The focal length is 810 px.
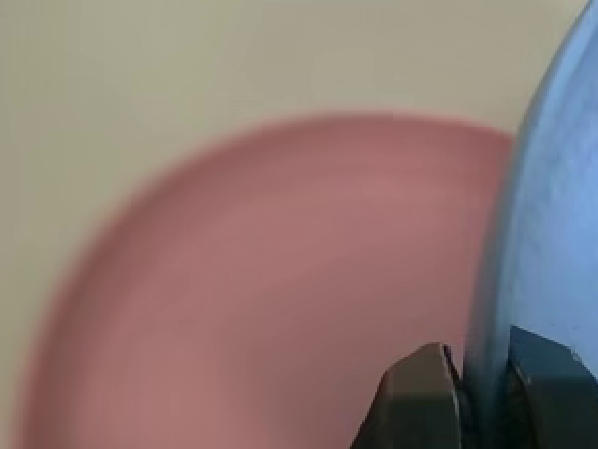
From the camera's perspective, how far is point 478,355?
0.274 feet

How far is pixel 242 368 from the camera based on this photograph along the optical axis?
20.3cm

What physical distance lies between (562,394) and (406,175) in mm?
174

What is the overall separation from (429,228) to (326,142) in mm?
43

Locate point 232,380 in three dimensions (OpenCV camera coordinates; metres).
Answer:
(-0.016, 0.039, 0.200)

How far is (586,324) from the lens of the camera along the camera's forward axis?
11.6 centimetres

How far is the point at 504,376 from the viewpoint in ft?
0.264

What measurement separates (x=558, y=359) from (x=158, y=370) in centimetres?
13.2

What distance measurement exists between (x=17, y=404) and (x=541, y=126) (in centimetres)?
14.0

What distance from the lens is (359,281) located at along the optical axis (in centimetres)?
22.6

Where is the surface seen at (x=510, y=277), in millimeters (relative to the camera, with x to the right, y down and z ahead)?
(23, 6, 86)

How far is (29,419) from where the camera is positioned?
7.29 inches

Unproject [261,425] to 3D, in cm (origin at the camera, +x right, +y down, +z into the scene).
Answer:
(-0.9, 4.9, 19.5)

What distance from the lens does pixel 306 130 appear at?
0.851 feet

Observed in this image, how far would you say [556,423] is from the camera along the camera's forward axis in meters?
0.070

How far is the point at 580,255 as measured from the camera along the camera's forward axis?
11.9cm

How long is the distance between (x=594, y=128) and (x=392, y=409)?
0.070 metres
